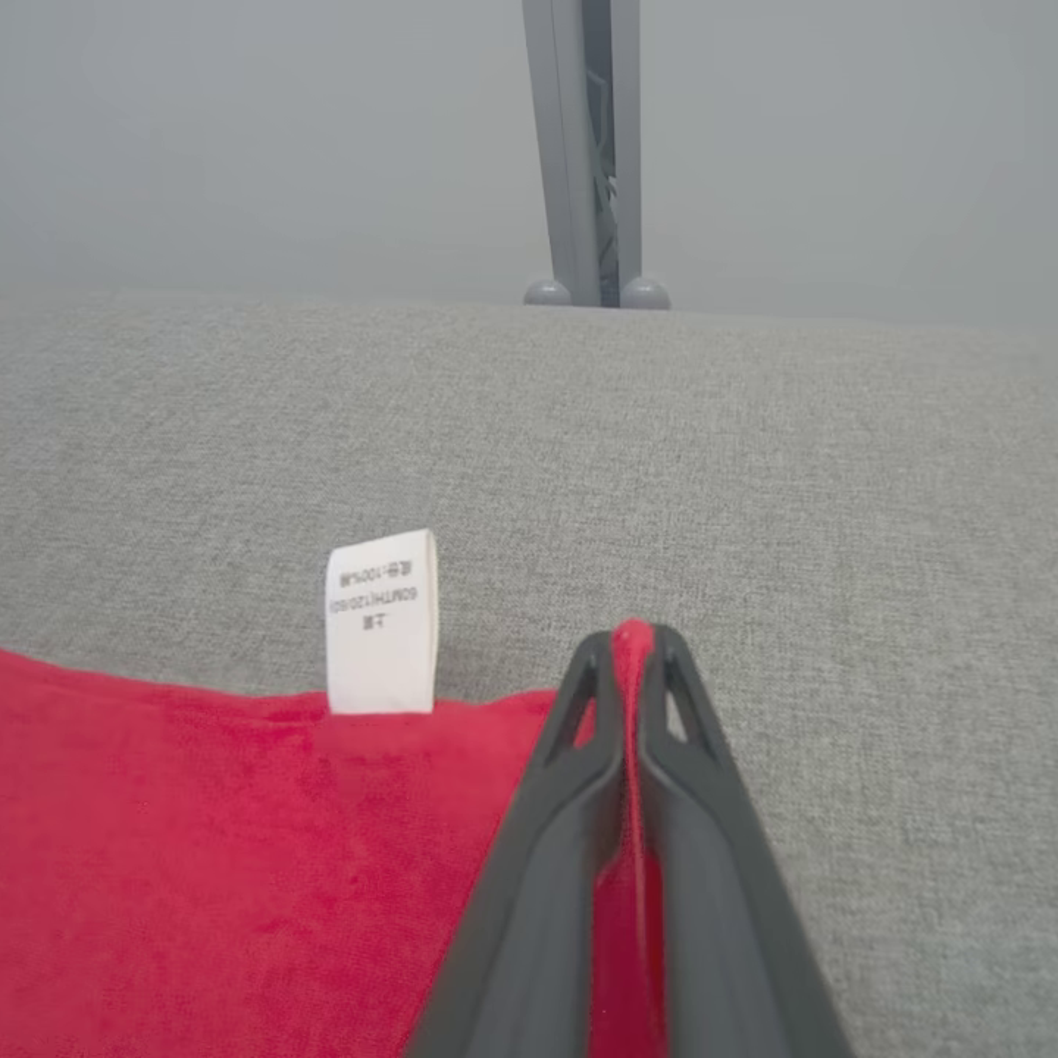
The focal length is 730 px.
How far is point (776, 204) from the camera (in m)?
0.504
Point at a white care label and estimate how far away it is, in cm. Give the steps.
Location: (384, 620)
Edge pixels: (382, 538), (382, 713)
Span in pixels = 713 - 538 = 175 px
Actual span ≈ 3.1 cm
Depth = focal length · actual span / span in pixels = 730 · 3.1 / 175 = 12.9 cm
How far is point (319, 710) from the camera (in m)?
0.145
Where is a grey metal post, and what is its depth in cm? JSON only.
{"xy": [584, 147], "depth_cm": 49.8}
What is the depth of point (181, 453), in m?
0.211
